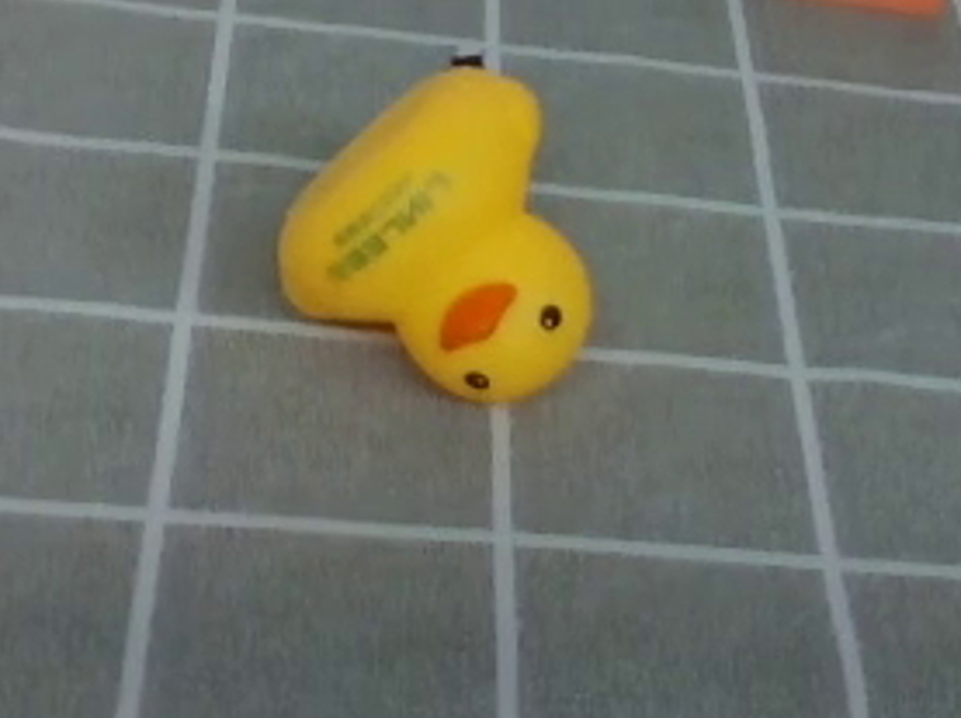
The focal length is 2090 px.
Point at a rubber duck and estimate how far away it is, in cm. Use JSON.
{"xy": [414, 234], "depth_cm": 32.4}
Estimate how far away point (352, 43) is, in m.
0.395
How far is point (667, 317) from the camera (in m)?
0.353
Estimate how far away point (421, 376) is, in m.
0.333
